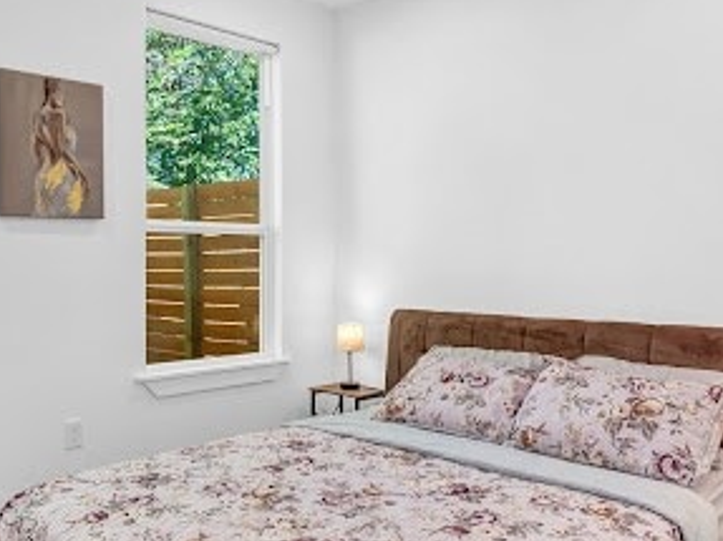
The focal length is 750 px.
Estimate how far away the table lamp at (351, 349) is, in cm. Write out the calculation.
Edge pixels: (349, 321), (354, 389)
True span ≈ 39.0 cm
Apparent span = sqrt((354 - 349)^2 + (389 - 321)^2) = 68 px
Depth = focal length * true span / apparent span = 750 * 39.0 / 68 = 430.1 cm
